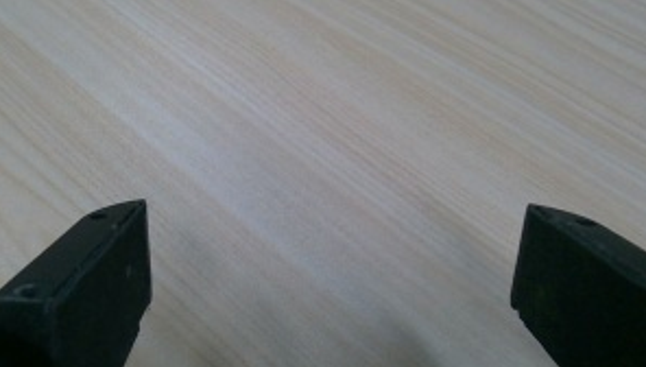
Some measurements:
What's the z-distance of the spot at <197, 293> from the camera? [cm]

Approximately 12.3 cm.

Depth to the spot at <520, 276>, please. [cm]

9.8 cm or so.

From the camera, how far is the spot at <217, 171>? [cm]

Maybe 14.2 cm.

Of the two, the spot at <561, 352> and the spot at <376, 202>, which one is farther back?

The spot at <376, 202> is the more distant one.

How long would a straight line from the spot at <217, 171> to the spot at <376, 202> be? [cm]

They're about 4.9 cm apart.

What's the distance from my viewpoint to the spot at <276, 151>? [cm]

Roughly 14.8 cm.

